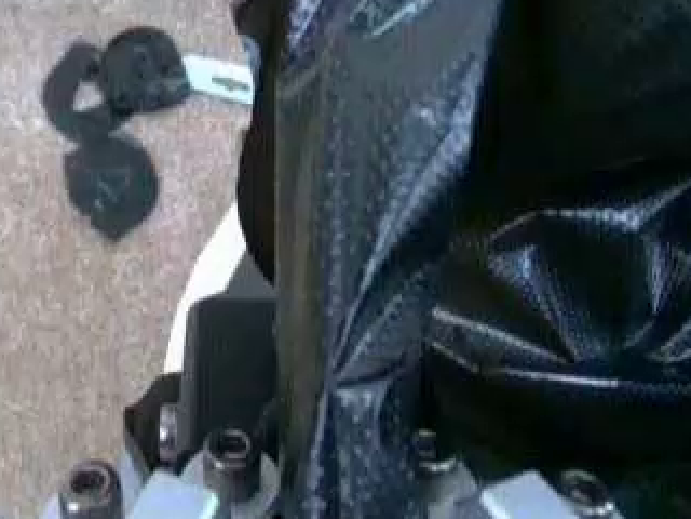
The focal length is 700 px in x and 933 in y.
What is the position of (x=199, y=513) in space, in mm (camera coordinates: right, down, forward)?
(-17, 23, 81)

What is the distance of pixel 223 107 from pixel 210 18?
0.063 metres

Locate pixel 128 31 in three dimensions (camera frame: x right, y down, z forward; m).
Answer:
(-0.167, -0.132, 0.525)

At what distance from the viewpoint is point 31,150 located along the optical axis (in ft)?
1.529

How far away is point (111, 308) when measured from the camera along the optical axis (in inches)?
17.82

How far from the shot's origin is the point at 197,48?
1.791 feet

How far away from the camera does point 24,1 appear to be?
50.1 centimetres

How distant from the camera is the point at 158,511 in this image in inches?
3.18

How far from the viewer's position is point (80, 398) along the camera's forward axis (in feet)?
1.397

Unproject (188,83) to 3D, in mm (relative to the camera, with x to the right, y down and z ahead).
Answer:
(-121, -102, 533)

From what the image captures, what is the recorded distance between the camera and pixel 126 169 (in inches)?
19.24

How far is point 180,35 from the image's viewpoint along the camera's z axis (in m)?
0.543

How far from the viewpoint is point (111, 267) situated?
0.462m
